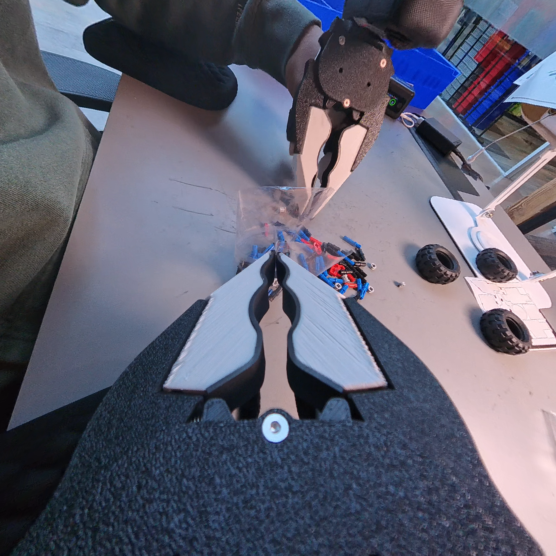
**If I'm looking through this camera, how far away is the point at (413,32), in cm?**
14.1 cm from the camera.

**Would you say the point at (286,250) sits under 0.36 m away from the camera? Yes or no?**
Yes

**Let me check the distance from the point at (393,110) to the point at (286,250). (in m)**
Around 0.600 m.

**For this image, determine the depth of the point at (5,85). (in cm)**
I'd estimate 15.0 cm.

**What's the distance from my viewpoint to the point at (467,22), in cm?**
383.1 cm.

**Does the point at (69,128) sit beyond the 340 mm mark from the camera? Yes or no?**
No

